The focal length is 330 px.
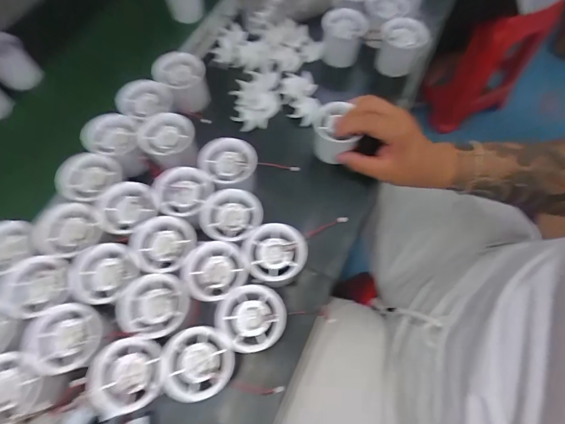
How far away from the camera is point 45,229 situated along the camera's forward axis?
0.33 metres

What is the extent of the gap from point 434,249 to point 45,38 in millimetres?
894

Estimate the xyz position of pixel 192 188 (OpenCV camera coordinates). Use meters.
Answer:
(-0.097, -0.026, 0.355)

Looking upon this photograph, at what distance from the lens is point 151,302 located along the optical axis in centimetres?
30.8

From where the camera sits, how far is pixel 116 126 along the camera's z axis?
37.6 cm

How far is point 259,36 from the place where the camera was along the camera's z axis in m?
0.48

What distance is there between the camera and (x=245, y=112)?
0.43 metres

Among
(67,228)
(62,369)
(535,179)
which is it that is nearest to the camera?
(62,369)

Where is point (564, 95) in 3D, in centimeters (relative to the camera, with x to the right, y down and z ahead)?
(106.6, -44.2, 124.6)

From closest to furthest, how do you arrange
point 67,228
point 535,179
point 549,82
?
point 67,228
point 535,179
point 549,82

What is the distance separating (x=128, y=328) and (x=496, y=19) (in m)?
1.16

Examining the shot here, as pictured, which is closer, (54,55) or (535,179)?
(535,179)

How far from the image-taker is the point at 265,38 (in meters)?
0.48

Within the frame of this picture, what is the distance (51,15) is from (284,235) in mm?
742

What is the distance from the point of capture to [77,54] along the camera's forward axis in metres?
0.76

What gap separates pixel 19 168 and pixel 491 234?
0.79m

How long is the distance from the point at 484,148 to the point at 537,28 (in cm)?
96.9

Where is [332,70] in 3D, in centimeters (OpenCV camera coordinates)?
(7.2, -20.4, 47.3)

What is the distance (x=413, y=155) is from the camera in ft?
1.22

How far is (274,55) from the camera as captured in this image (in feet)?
1.53

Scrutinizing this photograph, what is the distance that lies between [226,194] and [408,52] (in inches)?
12.36

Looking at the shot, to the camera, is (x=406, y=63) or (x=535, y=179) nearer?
(x=535, y=179)

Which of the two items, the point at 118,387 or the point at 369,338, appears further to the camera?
the point at 369,338
